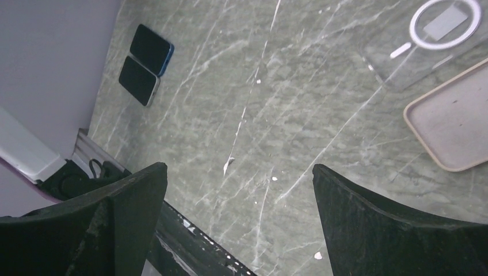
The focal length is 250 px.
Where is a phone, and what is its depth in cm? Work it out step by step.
Pixel: (151, 50)
Opposite edges: (141, 63), (159, 36)
Span in the image = √((159 − 141)² + (63 − 36)²) = 32 px
Actual span ≈ 7.3 cm
Distance = focal length × actual span ÷ span in the image = 250 × 7.3 ÷ 32 = 57.0 cm
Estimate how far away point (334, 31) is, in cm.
30.9
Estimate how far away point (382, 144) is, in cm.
26.7
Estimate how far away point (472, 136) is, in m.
0.22
